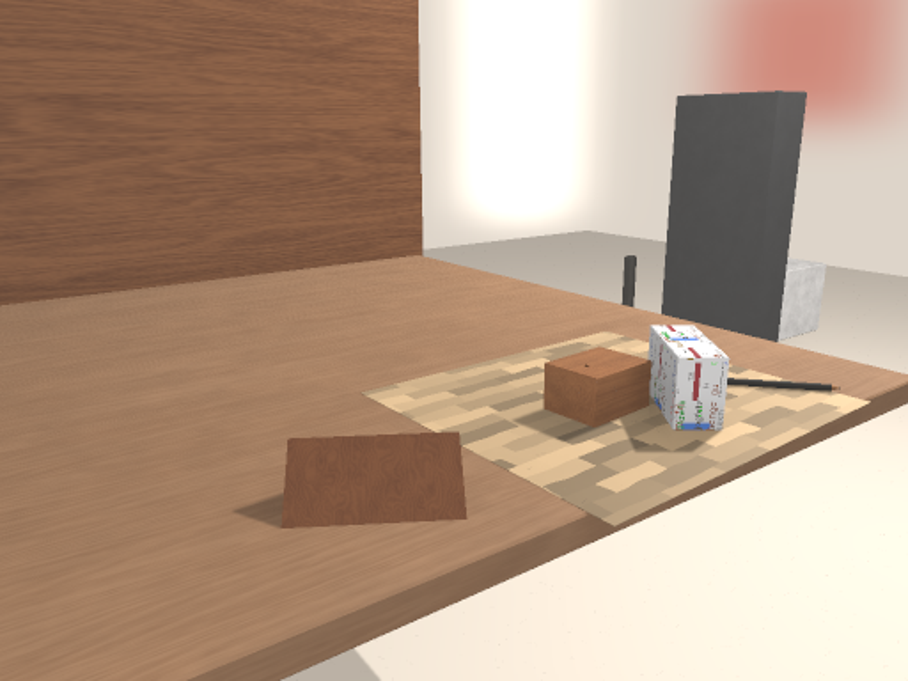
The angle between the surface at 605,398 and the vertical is 0 degrees.
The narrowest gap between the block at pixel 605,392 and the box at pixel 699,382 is 9 mm.
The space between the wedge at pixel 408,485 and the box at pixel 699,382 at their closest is 230 mm.
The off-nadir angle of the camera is 74 degrees.
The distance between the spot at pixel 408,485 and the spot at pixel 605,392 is 242 mm.
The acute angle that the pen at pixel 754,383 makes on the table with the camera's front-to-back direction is 77 degrees.
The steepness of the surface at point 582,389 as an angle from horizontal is 90 degrees.
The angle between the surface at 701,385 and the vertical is 0 degrees.
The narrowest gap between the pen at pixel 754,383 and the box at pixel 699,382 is 32 mm.
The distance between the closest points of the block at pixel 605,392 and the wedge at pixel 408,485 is 172 mm.
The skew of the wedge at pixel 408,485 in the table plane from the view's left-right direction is 5 degrees.
